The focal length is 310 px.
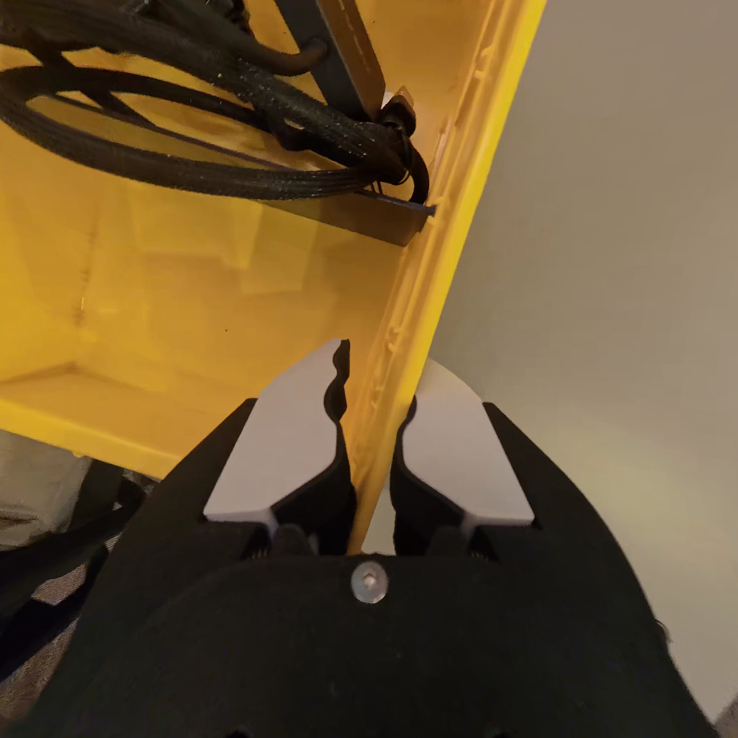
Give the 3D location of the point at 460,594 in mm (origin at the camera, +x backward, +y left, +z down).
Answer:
(-48, -14, 35)

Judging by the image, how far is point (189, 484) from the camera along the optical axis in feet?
0.222

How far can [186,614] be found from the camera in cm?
4.5

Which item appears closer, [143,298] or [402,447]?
[402,447]

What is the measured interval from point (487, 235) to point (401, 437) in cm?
15.0

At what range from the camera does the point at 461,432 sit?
8.2 centimetres

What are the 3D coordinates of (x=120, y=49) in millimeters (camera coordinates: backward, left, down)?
(-87, 70, -89)

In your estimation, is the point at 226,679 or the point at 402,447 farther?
the point at 402,447

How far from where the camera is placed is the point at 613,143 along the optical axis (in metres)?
0.168

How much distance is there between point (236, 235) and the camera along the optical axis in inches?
7.11

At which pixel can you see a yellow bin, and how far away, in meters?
(459, 200), 0.098 meters

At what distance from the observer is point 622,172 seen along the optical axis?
0.557 ft

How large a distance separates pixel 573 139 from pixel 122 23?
0.657ft

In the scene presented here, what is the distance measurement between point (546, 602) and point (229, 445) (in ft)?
0.232

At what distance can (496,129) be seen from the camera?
0.086 m

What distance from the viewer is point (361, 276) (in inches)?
7.03

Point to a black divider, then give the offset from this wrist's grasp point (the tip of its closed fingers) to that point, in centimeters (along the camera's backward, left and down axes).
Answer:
(359,223), offset (-1.1, 0.5, -6.2)

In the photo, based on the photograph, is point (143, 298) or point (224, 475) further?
point (143, 298)

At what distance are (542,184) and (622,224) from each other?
0.050 meters
